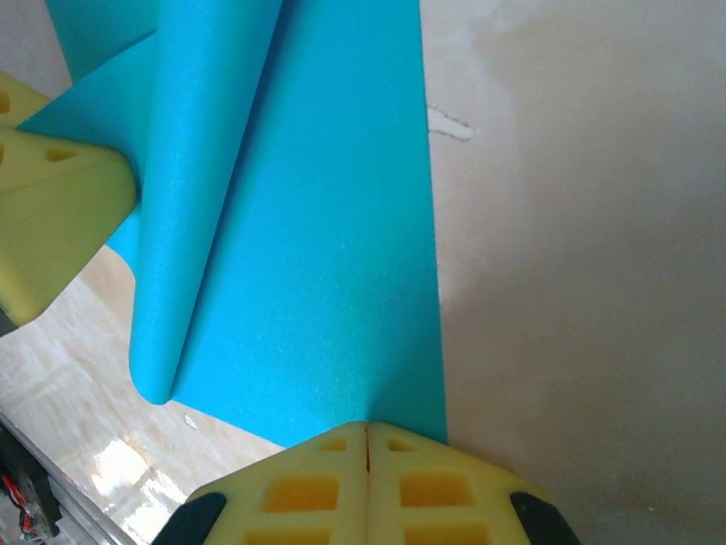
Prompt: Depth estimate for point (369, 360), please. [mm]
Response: 86 mm

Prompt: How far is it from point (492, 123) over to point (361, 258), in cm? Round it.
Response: 3 cm

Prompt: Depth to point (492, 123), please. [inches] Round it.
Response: 2 in

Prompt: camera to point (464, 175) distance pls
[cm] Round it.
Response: 6 cm

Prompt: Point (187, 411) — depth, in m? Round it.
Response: 0.14 m

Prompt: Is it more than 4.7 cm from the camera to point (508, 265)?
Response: yes

